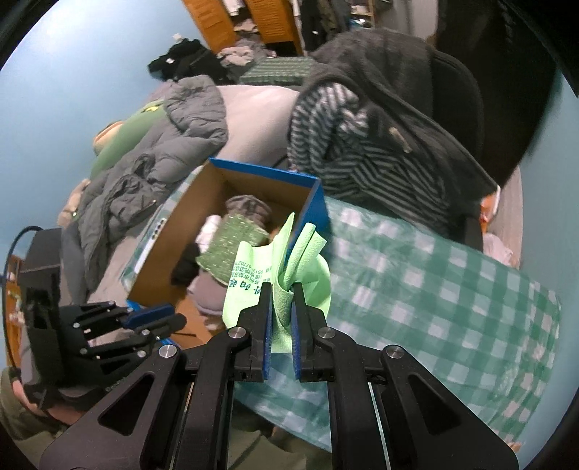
In this image, which is closer: pixel 216,98 or pixel 271,392?

Pixel 271,392

In this image, which is closer: pixel 305,363 or pixel 337,142?

Pixel 305,363

In this image, which is closer: pixel 129,153 or pixel 133,302?

Pixel 133,302

Range to pixel 219,310?

Around 30.6 cm

